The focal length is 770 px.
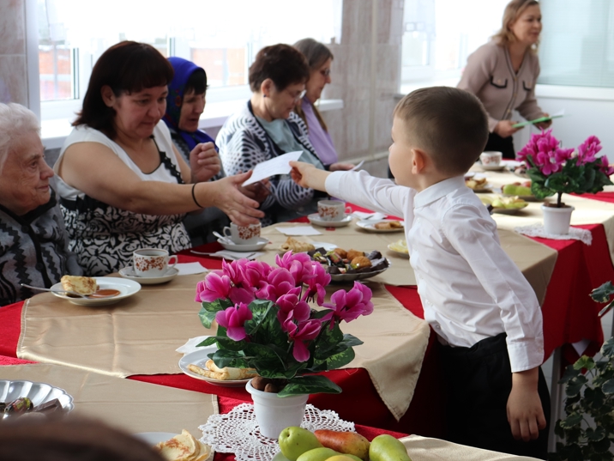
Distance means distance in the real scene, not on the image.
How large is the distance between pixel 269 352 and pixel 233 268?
134mm

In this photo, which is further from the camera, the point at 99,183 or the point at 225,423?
the point at 99,183

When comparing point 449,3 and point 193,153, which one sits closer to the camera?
point 193,153

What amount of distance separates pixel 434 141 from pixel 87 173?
124 cm

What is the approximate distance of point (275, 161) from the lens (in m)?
2.39

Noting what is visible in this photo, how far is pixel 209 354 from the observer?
111 centimetres

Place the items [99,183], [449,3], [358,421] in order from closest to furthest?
[358,421]
[99,183]
[449,3]

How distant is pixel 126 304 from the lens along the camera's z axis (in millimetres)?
1928

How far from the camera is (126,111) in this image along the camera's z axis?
8.36 ft

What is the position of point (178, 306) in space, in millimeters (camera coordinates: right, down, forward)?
(-318, 189, 1906)

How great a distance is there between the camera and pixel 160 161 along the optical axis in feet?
9.12

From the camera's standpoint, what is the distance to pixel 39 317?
5.85 ft

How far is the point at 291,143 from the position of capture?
3527mm

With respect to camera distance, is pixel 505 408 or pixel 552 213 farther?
pixel 552 213

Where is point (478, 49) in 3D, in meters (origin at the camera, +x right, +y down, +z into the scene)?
(1.16, -1.22, 5.15)

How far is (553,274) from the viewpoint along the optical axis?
2.49m

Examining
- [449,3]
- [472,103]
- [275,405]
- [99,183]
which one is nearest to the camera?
[275,405]

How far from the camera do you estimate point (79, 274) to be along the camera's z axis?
95.4 inches

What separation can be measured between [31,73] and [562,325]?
2.29 meters

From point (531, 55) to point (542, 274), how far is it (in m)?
3.30

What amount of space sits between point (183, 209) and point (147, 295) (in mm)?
576

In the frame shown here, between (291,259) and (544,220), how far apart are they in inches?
72.3

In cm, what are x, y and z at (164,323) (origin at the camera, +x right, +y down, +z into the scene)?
(-33, 22, 179)
